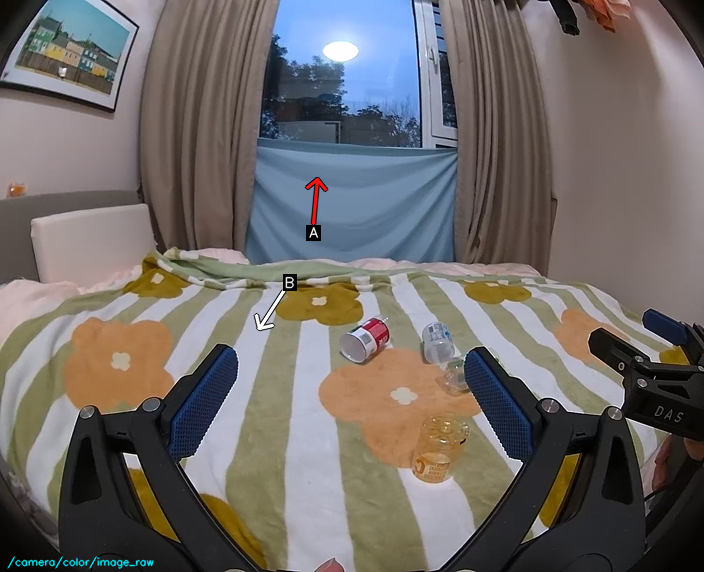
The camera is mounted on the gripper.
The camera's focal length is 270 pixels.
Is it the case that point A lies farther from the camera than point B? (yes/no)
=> yes
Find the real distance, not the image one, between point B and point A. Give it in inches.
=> About 34.2 inches apart.
